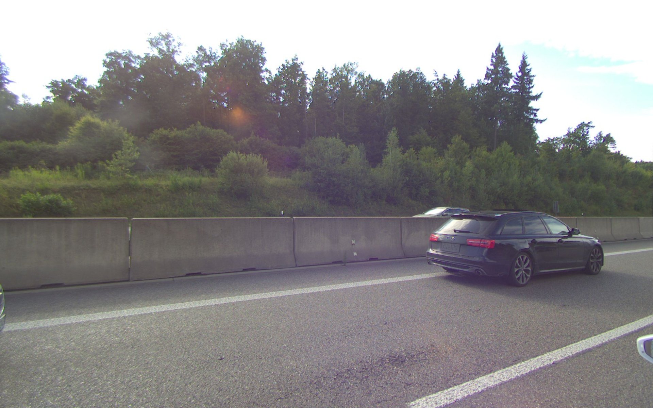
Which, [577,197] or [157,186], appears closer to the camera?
[157,186]

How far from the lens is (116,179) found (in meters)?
28.5

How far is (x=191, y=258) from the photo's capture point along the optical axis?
23.2ft

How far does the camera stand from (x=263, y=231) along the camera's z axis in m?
7.93

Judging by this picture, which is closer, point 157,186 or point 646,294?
point 646,294

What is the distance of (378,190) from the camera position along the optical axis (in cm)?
3772

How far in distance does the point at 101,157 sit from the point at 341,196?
2343 cm

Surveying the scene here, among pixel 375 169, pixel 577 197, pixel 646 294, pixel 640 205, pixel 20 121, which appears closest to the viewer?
pixel 646 294

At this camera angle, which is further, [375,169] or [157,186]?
[375,169]

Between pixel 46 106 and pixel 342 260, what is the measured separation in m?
56.8

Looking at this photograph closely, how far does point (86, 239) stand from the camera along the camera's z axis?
6209mm

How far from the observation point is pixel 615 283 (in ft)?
22.1

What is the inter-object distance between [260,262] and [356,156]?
29669 mm

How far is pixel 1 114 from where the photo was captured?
43493mm

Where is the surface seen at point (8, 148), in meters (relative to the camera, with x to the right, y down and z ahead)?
(-27.93, -4.83, 29.17)

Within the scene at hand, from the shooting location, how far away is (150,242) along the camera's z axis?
6770 mm

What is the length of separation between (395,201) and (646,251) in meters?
26.9

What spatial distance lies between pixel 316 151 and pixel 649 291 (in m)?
31.8

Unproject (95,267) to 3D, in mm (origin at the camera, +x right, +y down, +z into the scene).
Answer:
(-4355, 1086, 6236)

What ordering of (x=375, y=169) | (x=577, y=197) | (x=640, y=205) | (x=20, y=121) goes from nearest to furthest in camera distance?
(x=375, y=169) → (x=20, y=121) → (x=577, y=197) → (x=640, y=205)

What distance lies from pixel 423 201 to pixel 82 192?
3388 cm

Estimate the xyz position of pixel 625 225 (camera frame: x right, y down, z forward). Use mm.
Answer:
(16207, 1002, 18280)

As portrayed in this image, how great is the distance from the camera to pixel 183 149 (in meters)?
36.7
